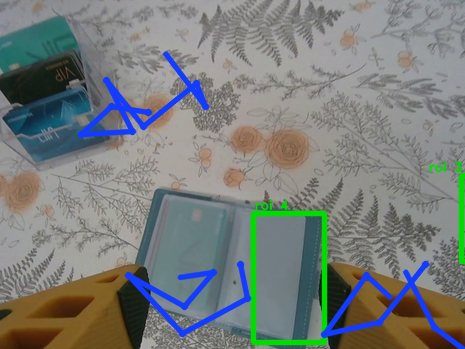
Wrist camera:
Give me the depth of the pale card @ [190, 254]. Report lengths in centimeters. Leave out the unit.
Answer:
24.6
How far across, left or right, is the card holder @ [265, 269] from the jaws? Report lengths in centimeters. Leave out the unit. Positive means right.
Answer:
+2.5
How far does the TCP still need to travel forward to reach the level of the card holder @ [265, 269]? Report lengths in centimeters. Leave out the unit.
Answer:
10.4
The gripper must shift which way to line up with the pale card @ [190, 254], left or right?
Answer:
left
